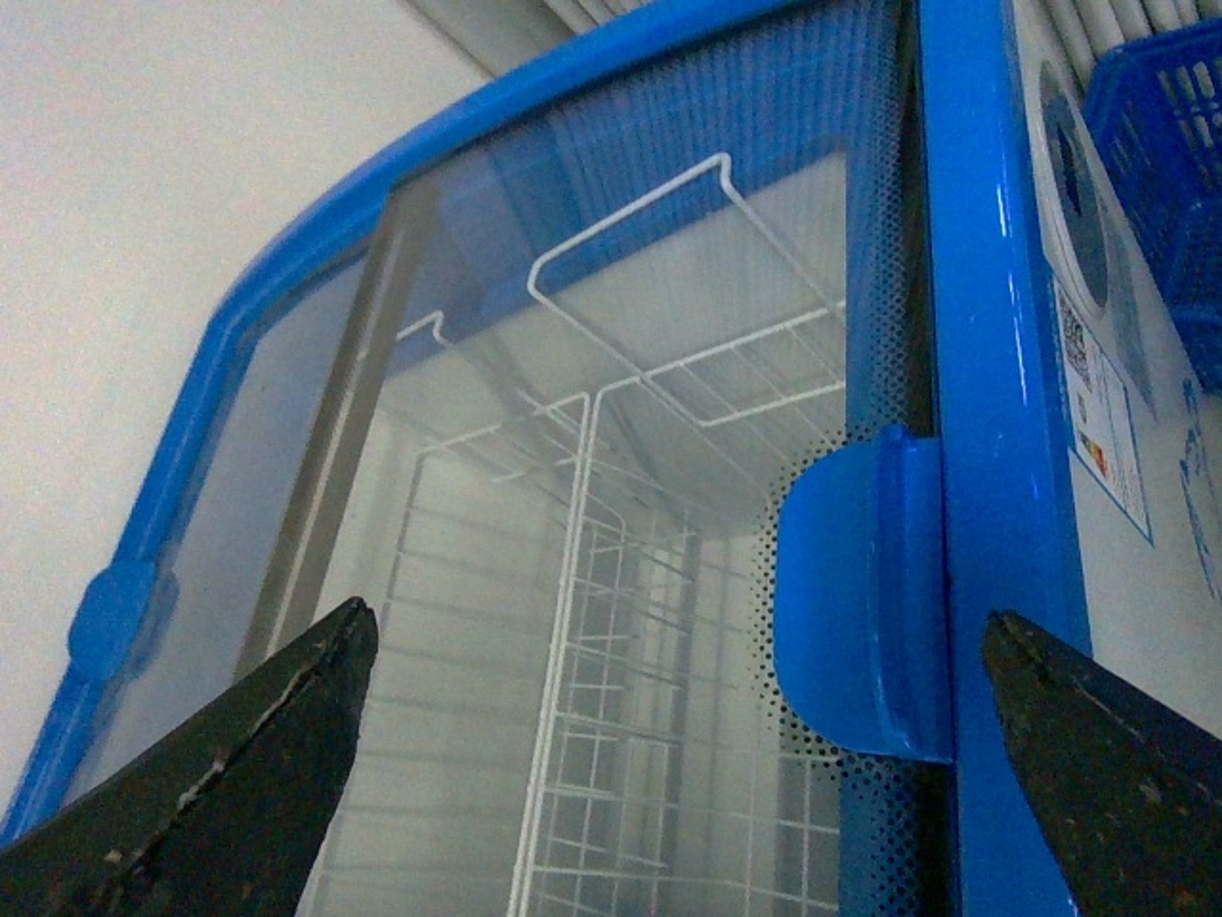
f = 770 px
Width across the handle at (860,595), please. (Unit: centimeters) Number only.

4.0

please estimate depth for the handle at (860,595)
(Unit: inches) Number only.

6.9

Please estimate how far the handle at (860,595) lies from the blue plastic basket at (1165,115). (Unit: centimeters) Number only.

91.8

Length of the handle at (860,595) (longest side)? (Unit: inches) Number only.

3.0

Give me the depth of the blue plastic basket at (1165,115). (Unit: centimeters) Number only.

80.4

